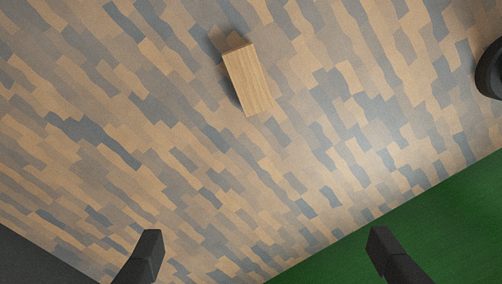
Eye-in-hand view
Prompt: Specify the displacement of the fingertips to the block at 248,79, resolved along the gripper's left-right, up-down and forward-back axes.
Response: 0.6 cm left, then 4.0 cm up, then 20.9 cm forward

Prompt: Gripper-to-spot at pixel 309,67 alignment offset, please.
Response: 7.3 cm right, then 4.9 cm up

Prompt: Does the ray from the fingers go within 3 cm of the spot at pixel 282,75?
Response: no

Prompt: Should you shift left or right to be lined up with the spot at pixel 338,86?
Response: right

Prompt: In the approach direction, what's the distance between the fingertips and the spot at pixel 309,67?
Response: 24.1 cm

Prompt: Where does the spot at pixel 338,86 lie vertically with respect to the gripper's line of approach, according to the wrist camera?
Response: 2.4 cm up

